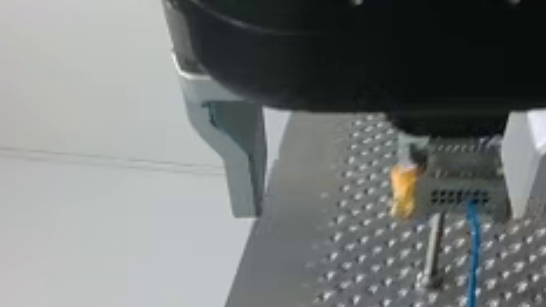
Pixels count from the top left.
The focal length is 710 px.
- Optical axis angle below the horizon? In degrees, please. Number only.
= 33
